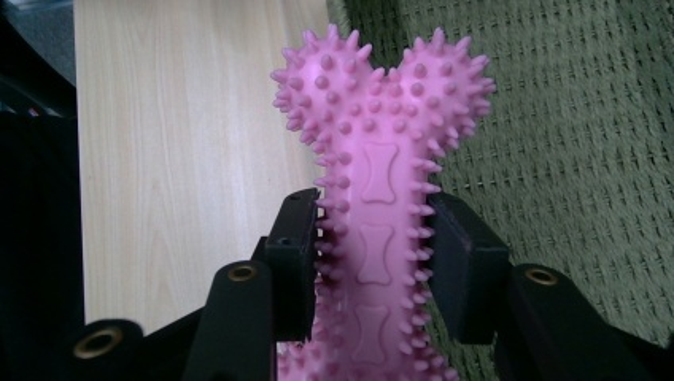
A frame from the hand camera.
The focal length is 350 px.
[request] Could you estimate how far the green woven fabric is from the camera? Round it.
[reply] 26 cm
